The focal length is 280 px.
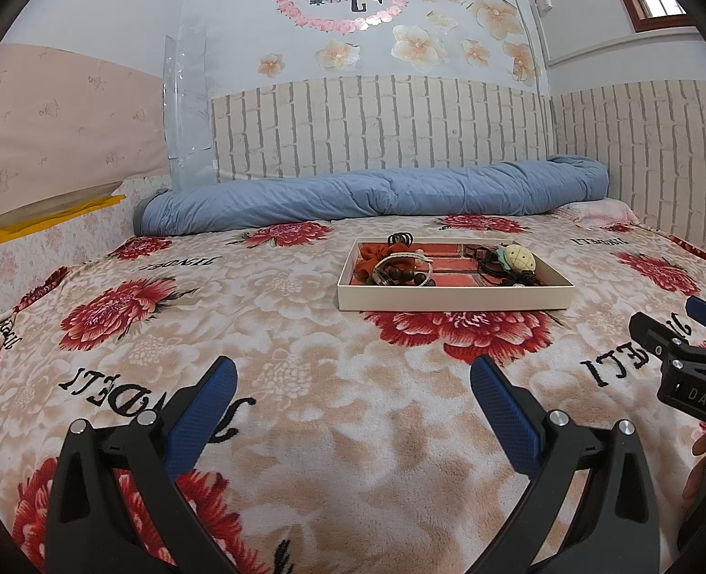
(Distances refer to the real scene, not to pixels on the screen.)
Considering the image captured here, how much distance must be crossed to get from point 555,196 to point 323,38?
125.4cm

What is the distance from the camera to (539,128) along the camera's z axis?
1142 mm

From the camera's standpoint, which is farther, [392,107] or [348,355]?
[392,107]

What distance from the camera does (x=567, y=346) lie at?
24.8 cm

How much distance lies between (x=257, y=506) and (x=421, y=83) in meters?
1.51

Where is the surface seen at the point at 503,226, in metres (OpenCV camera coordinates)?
(0.442, -0.173, 0.737)

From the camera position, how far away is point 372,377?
0.25m

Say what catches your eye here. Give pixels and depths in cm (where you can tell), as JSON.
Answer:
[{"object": "floral fleece blanket", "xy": [306, 446], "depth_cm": 17.8}, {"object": "shallow cream cardboard tray", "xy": [454, 297], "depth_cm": 33.0}, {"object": "orange fabric scrunchie", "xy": [373, 257]}]

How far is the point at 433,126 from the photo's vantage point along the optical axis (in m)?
1.17

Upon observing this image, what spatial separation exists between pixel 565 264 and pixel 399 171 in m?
0.73

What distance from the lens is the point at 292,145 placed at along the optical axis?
1.20m

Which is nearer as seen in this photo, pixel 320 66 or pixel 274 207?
pixel 274 207

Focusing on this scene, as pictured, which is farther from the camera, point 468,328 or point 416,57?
point 416,57

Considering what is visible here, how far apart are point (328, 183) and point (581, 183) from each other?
3.229 ft

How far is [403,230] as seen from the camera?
73.2 centimetres

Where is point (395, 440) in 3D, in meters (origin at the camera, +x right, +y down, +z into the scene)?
(0.030, 0.109, 0.180)

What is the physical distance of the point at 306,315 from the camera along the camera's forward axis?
35.3cm

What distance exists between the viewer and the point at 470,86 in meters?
1.07
